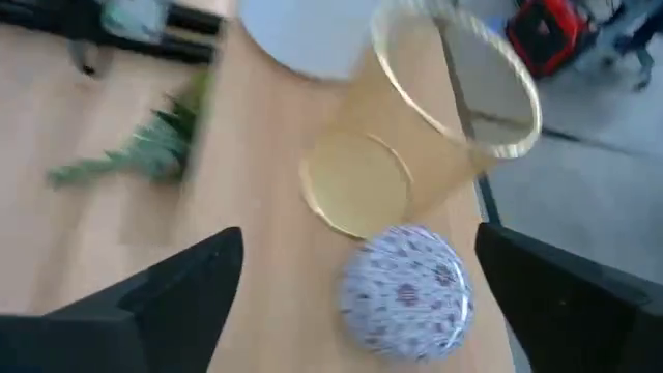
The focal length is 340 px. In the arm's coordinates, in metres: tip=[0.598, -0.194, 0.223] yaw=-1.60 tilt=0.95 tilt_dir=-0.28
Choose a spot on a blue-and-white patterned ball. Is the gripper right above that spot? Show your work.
Blue-and-white patterned ball: at (407, 292)
Going straight down, the gripper lands at: (303, 294)
Error right in the image ≈ 0.037 m
Error up in the image ≈ -0.004 m
Image right, in the arm's axes = (cos(yaw), sin(yaw)) = (cos(-1.60), sin(-1.60)) = (-0.029, -1.000)
Image up, in the arm's axes = (-sin(yaw), cos(yaw)) = (1.000, -0.029)
Move = error right × image right + error up × image up = 0.037 × (-0.029, -1.000) + (-0.004) × (1.000, -0.029) = (-0.005, -0.037) m
Goal = tip + move = (0.598, -0.194) + (-0.005, -0.037) = (0.593, -0.231) m
Length of the move = √((-0.005)² + (-0.037)²) = 0.037 m
Lined up (within 0.02 m)? 0.037 ≥ 0.02, so no
